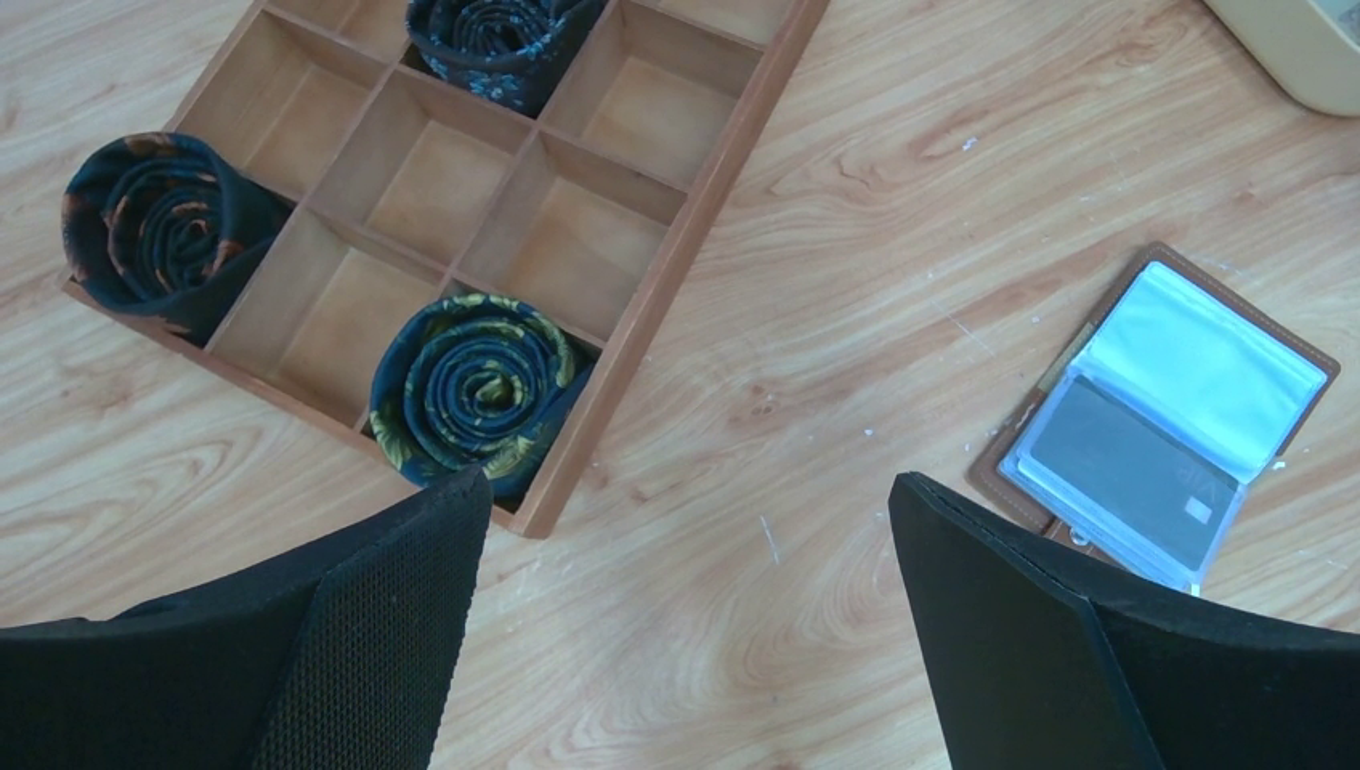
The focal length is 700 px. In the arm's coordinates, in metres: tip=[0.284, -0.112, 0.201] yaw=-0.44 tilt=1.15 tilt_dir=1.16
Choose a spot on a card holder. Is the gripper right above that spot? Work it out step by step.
Card holder: at (1173, 400)
Where the gripper would land: (716, 538)
Gap right in the picture ≈ 0.216 m
Gap up in the picture ≈ 0.066 m
Picture right, in the arm's axes = (cos(yaw), sin(yaw)) = (cos(-0.44), sin(-0.44)) = (0.905, -0.426)
Picture up, in the arm's axes = (-sin(yaw), cos(yaw)) = (0.426, 0.905)
Move = gap right × picture right + gap up × picture up = 0.216 × (0.905, -0.426) + 0.066 × (0.426, 0.905) = (0.224, -0.032) m
Goal = tip + move = (0.284, -0.112) + (0.224, -0.032) = (0.508, -0.144) m
Distance to move = √(0.224² + (-0.032)²) = 0.226 m
Lined up (within 0.02 m)? 0.226 ≥ 0.02, so no
